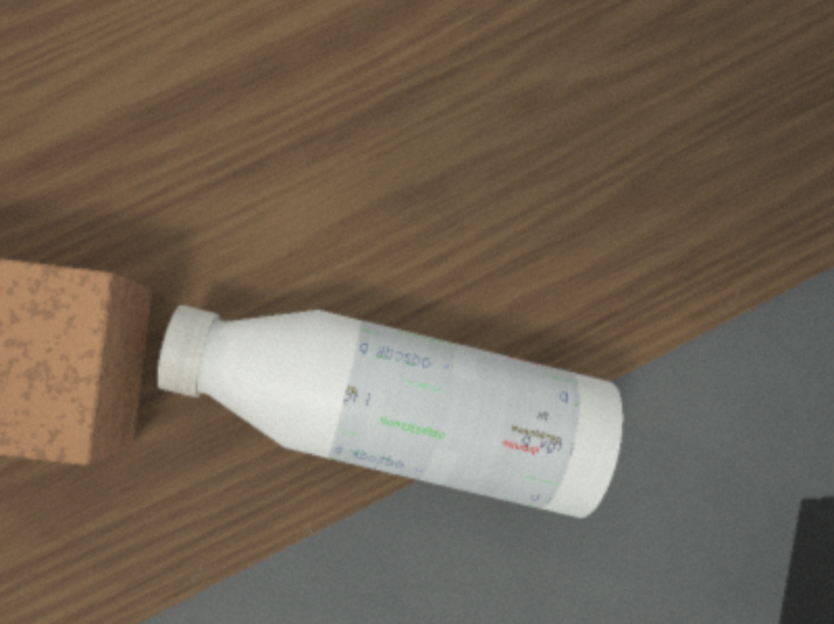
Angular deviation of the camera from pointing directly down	8°
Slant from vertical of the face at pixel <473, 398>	72°
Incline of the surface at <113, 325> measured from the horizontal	88°
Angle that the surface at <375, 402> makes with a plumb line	87°
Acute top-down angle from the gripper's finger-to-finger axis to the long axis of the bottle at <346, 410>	14°
